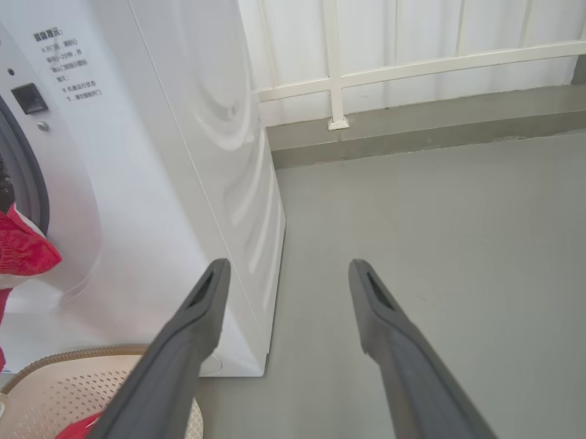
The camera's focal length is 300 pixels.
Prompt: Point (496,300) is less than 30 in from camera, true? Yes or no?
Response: Yes.

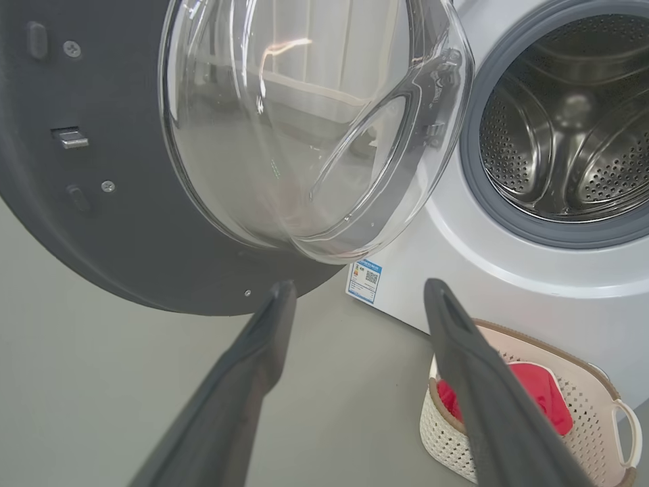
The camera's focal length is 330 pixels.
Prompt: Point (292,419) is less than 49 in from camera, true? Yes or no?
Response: Yes.

